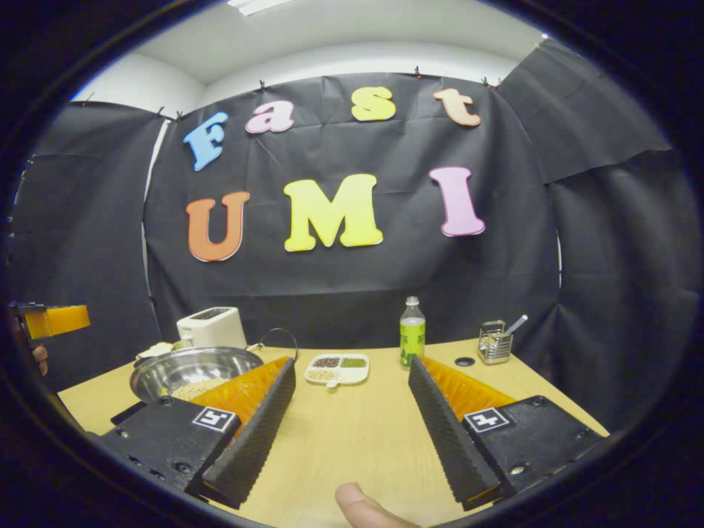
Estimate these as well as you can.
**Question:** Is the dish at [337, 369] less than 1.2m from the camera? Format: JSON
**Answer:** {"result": true}

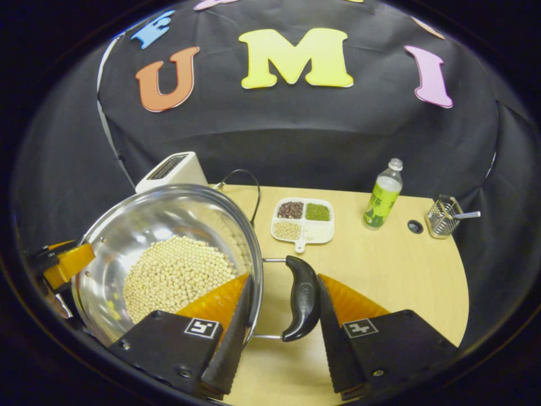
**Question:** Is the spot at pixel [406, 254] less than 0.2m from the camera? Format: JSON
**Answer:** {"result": false}

